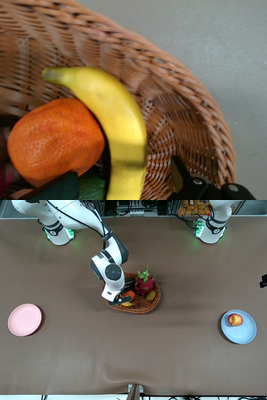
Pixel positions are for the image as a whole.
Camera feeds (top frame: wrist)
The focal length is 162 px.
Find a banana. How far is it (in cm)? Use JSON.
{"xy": [112, 121], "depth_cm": 13.6}
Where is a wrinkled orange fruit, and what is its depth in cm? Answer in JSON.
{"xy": [54, 139], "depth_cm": 12.0}
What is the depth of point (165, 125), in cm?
18.0
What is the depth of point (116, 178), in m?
0.149
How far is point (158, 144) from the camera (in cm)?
18.5
